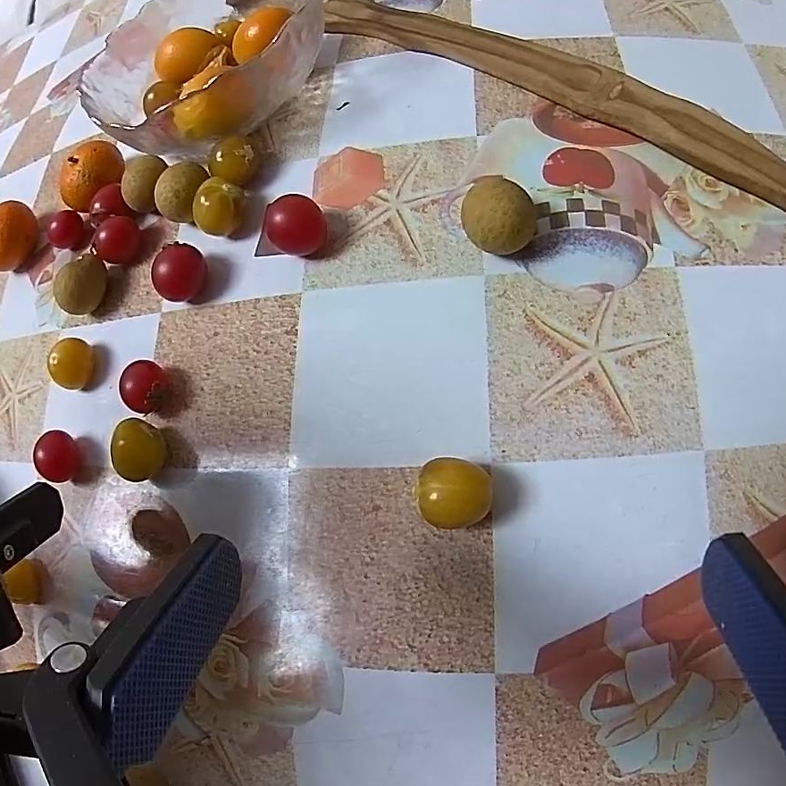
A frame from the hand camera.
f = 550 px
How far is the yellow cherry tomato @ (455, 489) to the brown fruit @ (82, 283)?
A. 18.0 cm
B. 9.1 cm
A.
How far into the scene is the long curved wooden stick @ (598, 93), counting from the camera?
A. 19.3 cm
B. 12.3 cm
A.
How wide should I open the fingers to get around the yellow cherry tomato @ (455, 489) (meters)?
0.021 m
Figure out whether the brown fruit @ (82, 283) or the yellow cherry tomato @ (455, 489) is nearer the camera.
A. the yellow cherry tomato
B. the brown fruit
A.
